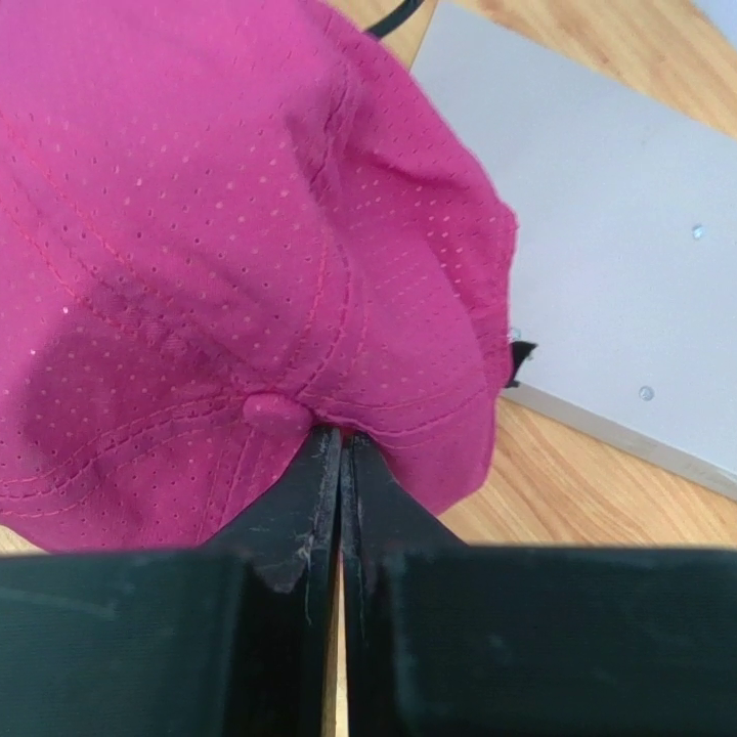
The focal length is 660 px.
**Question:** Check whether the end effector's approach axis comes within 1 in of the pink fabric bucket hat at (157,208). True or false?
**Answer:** False

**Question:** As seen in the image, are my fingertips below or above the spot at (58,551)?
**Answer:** Above

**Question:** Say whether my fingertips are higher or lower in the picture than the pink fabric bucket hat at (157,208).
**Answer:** Lower

